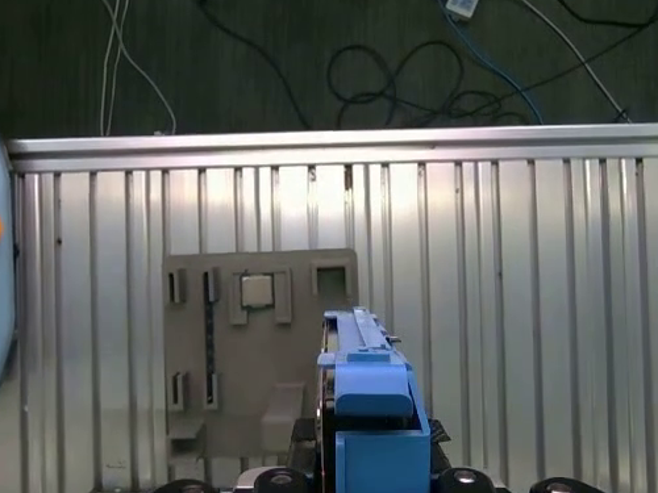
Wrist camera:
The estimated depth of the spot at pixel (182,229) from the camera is 22.4 inches.
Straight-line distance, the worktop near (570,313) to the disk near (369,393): 20.2 inches.
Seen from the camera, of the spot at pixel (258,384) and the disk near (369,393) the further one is the spot at pixel (258,384).
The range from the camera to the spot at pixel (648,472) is 22.1 inches.
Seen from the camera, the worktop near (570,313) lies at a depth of 22.3 inches.
